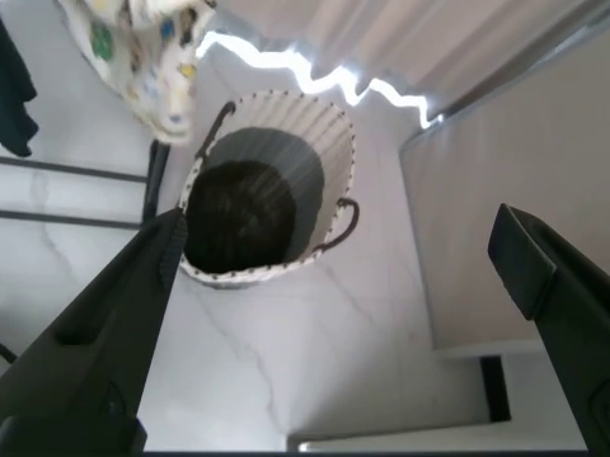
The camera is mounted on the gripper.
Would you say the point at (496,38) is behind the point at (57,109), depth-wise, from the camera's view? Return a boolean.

True

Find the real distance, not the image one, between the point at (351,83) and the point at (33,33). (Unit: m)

1.1

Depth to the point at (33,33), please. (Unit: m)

1.2

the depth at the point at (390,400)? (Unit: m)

1.3

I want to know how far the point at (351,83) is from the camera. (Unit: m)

1.7

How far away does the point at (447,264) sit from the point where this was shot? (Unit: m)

1.4

